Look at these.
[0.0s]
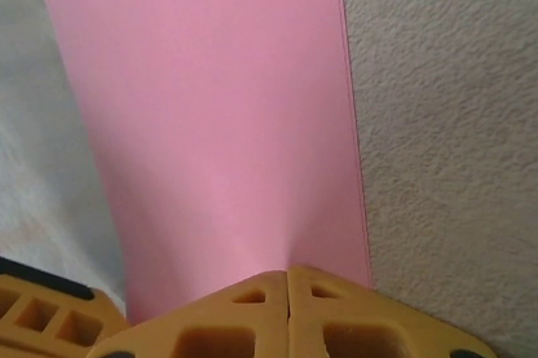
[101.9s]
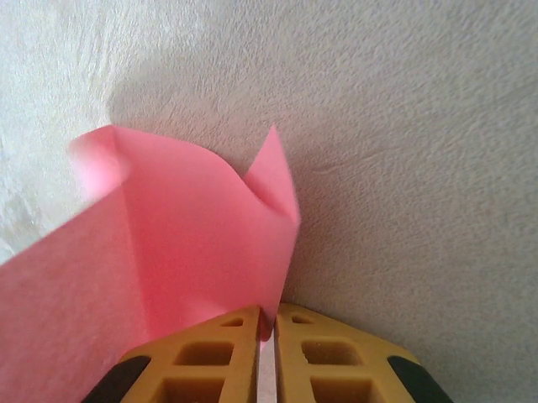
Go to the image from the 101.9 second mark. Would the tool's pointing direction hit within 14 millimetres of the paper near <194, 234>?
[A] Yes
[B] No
B
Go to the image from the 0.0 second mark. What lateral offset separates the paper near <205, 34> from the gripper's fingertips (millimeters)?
left by 15 millimetres
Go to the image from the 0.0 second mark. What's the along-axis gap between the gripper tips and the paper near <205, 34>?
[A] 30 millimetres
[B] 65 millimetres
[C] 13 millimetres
C
